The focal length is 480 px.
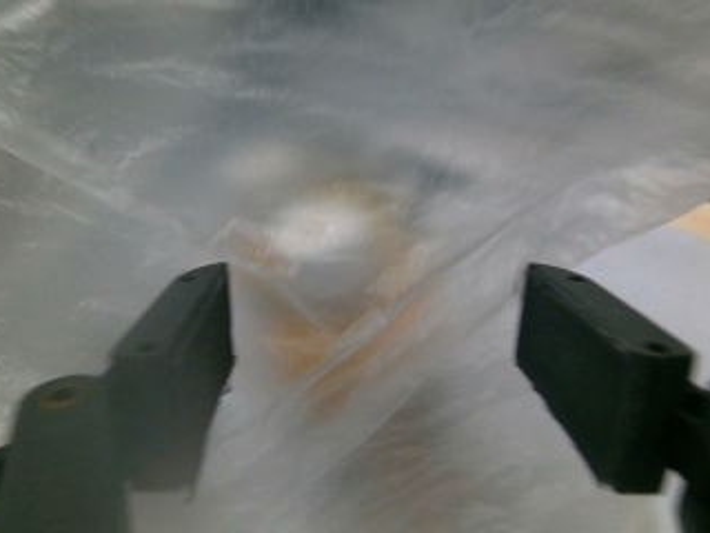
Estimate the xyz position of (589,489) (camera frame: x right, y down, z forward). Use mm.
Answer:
(106, 102, 224)

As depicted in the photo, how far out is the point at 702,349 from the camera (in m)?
0.27

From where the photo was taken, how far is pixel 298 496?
0.24 meters

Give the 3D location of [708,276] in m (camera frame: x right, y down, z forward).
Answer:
(0.219, 0.006, 0.308)

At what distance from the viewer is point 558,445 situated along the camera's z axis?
9.51 inches

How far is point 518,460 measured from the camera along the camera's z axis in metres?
0.24

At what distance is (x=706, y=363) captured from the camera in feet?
0.86

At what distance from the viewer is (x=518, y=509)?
0.22 metres

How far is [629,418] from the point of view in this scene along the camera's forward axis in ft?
0.24

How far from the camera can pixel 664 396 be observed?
72mm

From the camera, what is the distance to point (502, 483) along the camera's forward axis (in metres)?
0.23
